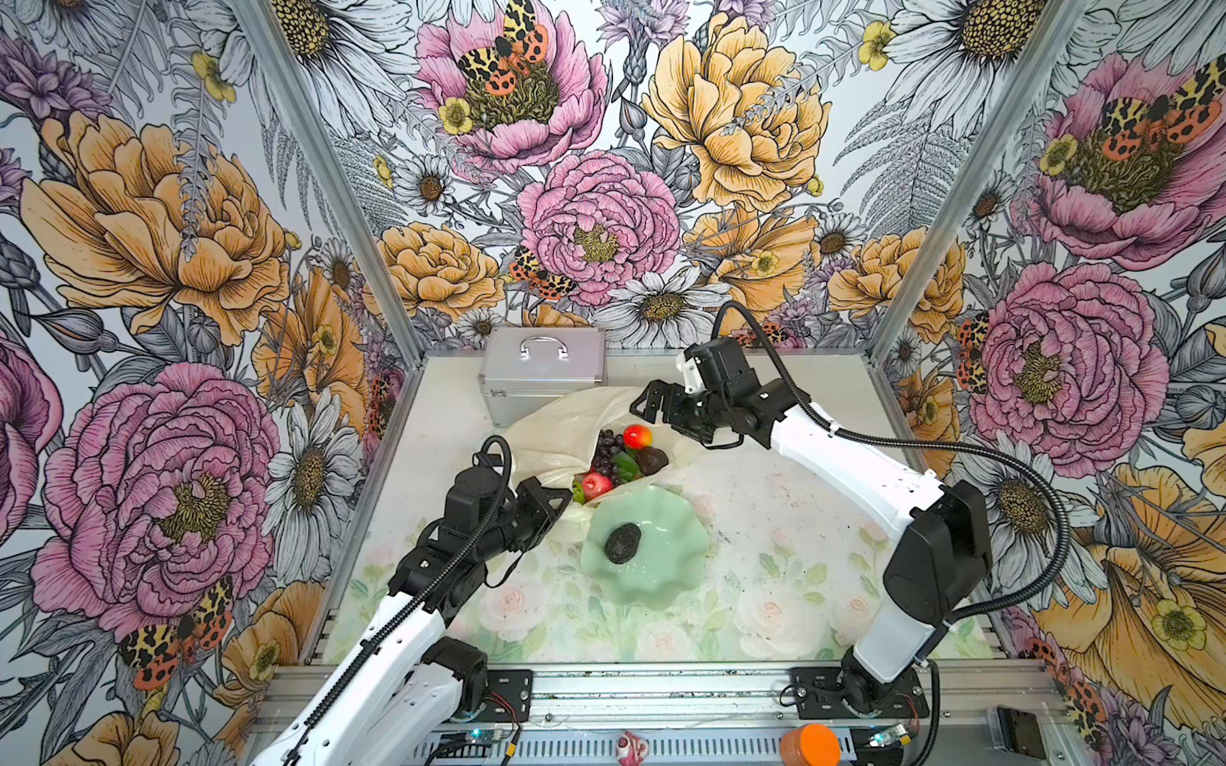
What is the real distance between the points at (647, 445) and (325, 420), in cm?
61.7
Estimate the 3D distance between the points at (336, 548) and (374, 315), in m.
0.510
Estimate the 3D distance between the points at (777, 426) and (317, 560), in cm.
84.7
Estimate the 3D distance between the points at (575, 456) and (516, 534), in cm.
17.3
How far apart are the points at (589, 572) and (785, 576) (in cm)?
35.6
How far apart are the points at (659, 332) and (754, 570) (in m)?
0.624
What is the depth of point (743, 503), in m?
0.975
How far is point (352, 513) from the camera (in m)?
1.010
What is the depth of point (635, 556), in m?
0.885
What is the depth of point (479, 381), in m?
0.986
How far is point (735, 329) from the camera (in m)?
1.246
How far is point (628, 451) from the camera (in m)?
0.978
